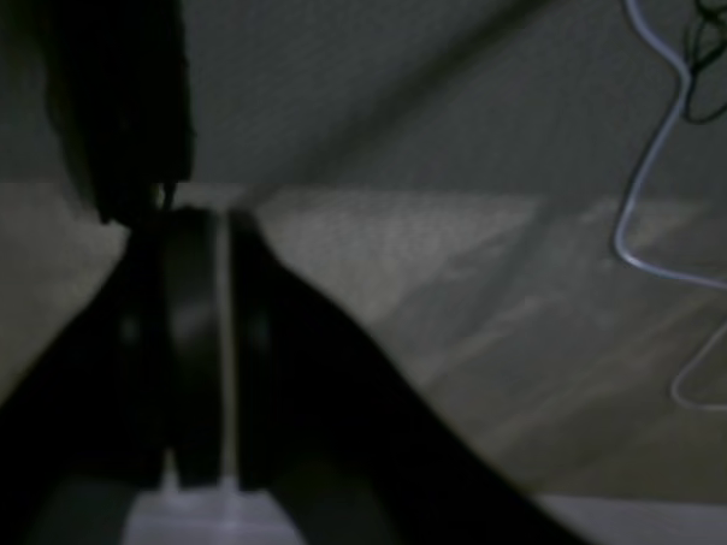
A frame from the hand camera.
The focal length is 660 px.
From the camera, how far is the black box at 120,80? It's about 60.7 cm away.
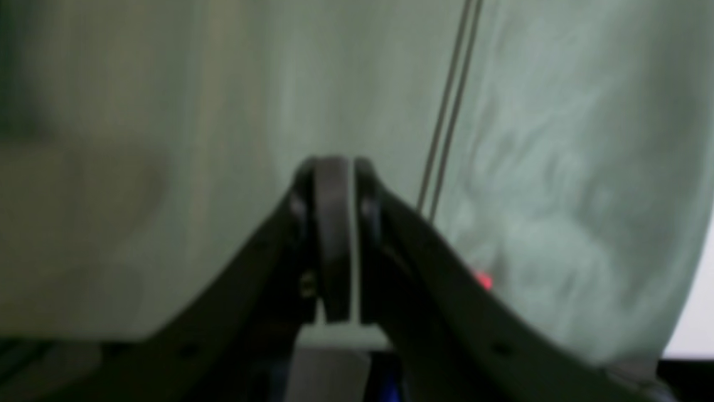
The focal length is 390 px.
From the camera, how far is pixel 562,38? It's about 22.5 cm away.
